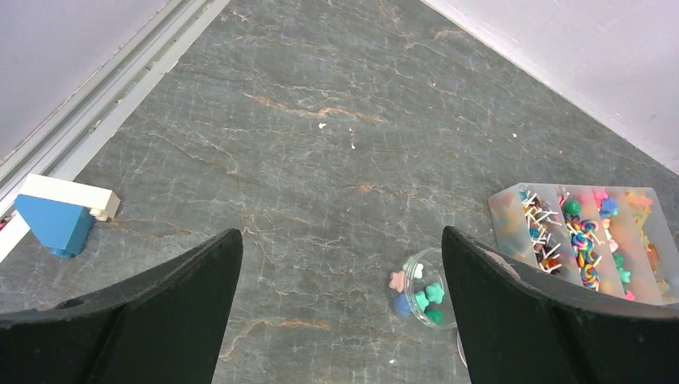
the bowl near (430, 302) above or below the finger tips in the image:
below
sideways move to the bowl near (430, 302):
102 millimeters to the right
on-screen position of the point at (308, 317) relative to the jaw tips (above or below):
below
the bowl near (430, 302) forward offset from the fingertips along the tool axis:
77 millimeters
